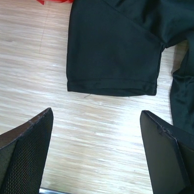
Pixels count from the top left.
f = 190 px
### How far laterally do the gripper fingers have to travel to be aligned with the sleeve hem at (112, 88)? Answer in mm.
Approximately 19 mm right.

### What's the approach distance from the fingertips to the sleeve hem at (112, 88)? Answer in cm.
Still 11.1 cm.

